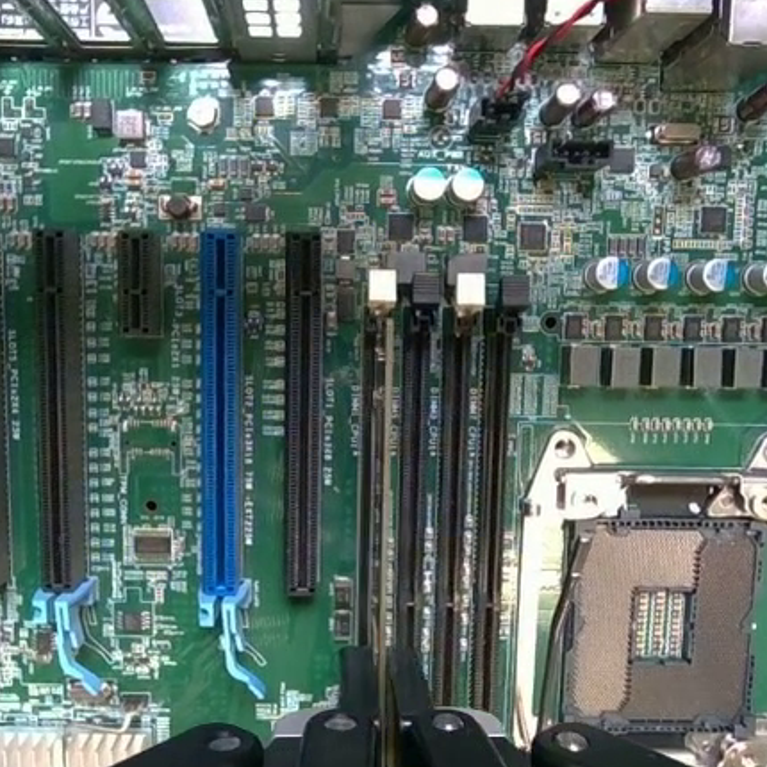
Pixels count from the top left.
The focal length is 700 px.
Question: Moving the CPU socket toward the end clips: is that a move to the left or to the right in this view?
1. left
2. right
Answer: 1. left

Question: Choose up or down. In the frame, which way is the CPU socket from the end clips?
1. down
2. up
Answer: 1. down

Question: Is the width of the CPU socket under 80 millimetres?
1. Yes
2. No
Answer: 1. Yes

